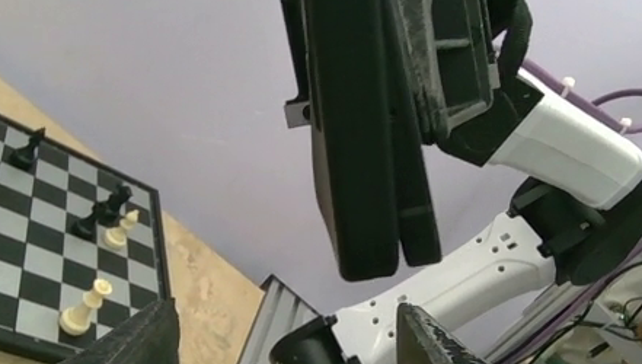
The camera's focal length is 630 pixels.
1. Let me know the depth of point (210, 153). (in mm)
Its depth is about 820 millimetres.
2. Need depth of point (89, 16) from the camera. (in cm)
78.5 centimetres or so.
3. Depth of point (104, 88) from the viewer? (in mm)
808 millimetres.
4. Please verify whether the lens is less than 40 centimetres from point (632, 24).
nope
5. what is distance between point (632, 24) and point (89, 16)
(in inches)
Close to 25.5 inches.
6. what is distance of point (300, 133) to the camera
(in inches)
Roughly 31.5 inches.
